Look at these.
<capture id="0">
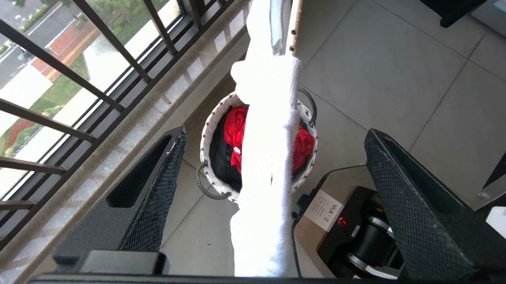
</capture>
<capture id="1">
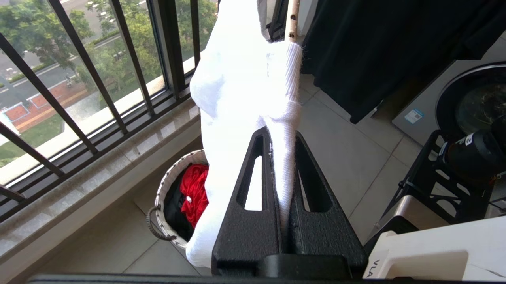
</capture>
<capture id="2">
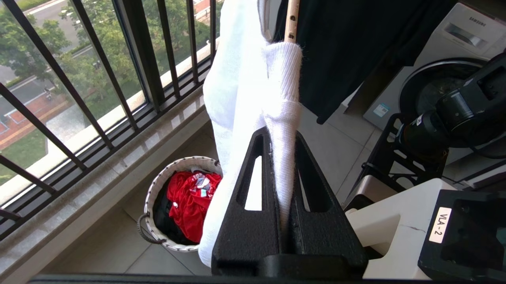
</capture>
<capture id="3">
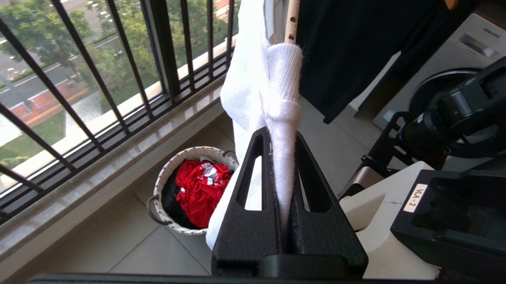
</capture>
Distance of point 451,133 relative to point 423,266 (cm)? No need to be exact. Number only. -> 36
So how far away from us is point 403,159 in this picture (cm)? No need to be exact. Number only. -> 55
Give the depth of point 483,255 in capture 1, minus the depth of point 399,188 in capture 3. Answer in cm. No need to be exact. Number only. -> -6
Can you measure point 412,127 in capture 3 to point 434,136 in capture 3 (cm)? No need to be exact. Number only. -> 5
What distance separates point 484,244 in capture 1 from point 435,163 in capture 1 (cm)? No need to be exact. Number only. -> 29
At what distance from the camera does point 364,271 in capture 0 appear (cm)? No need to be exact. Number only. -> 82
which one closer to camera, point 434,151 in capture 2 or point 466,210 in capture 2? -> point 466,210 in capture 2
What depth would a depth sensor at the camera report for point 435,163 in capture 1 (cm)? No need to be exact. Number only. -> 49
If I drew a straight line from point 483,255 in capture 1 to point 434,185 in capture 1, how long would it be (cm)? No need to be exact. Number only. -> 28
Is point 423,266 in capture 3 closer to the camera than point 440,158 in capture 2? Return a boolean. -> True
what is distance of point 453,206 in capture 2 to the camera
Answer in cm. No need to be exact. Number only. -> 23
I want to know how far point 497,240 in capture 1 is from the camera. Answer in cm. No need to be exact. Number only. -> 23
